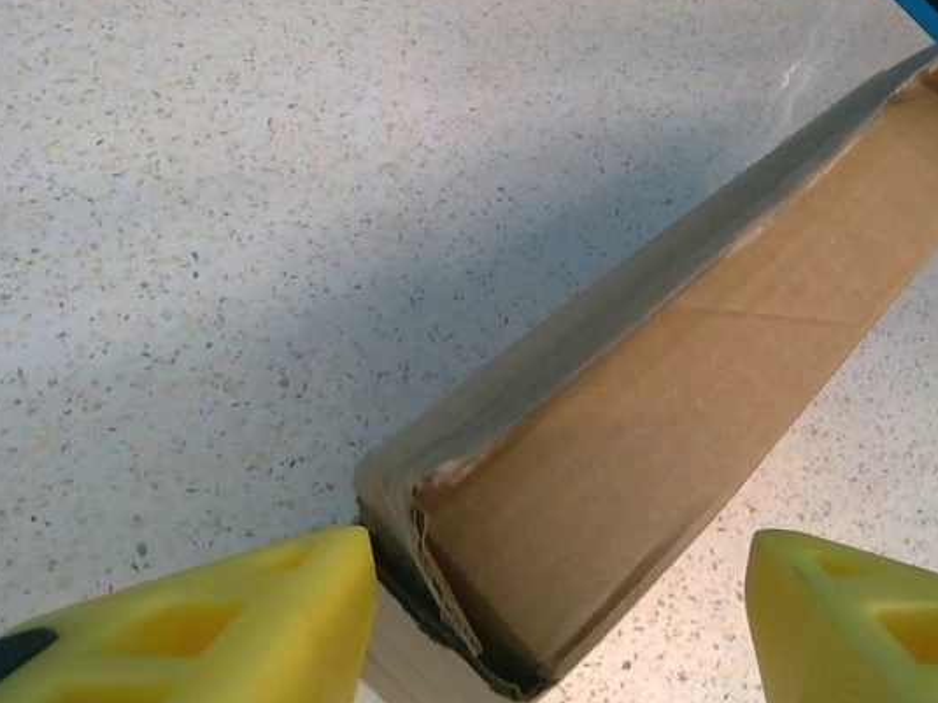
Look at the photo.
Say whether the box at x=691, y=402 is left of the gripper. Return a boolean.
False

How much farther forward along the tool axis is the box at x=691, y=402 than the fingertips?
Estimated 0.060 metres.

